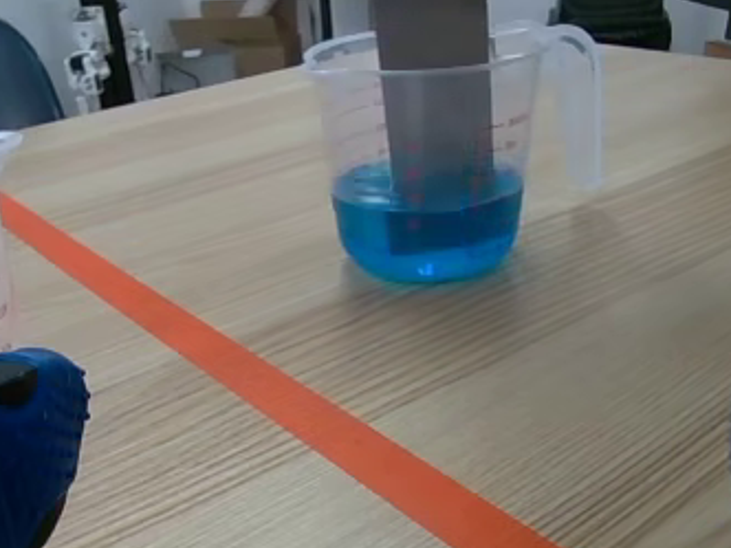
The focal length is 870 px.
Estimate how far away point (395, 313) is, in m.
0.33
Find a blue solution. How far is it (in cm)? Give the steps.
Pixel: (439, 232)
Edges: (338, 220), (516, 229)
Span in pixels = √((516 − 338)² + (229 − 220)²) = 178 px
Real span ≈ 7.2 cm
Distance = focal length × real span / span in pixels = 870 × 7.2 / 178 = 35.2 cm
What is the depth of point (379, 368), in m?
0.30
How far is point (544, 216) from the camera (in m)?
0.41
